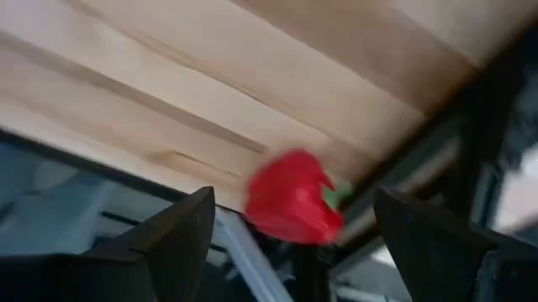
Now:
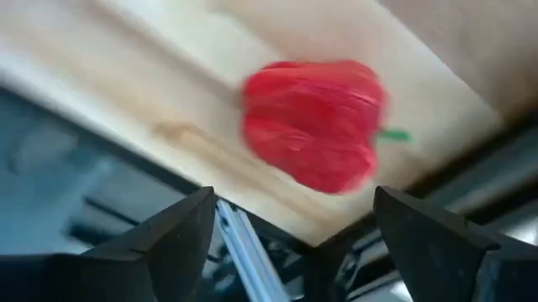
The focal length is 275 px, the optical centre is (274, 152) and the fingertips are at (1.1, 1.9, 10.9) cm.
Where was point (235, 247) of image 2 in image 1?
[233, 245]
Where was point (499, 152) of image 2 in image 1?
[421, 143]
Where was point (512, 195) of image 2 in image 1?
[441, 175]
